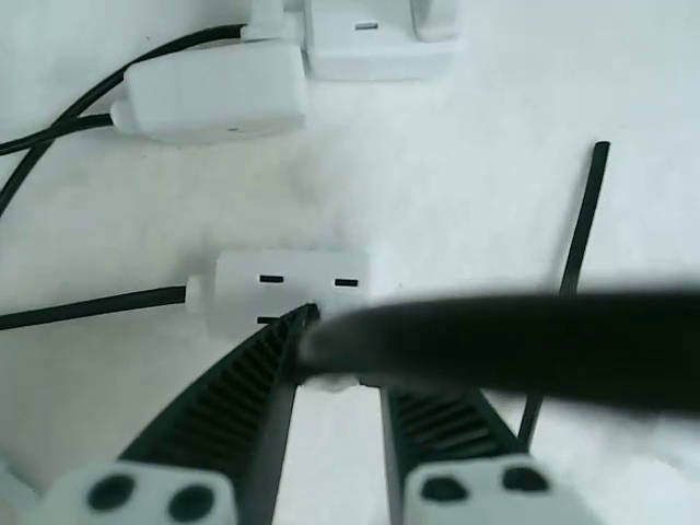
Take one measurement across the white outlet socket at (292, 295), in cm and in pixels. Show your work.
Real size ≈ 5.7 cm
Edge pixels: (186, 295), (366, 295)
Size in pixels = 366 − 186 = 180 px
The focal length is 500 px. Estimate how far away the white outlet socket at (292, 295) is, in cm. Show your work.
Distance = focal length × real size / size in pixels = 500 × 5.7 / 180 = 15.8 cm
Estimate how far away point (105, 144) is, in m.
0.164
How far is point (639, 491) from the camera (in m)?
0.171
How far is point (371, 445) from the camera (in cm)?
16.3
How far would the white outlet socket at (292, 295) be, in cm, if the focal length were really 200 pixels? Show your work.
Distance = focal length × real size / size in pixels = 200 × 5.7 / 180 = 6.3 cm
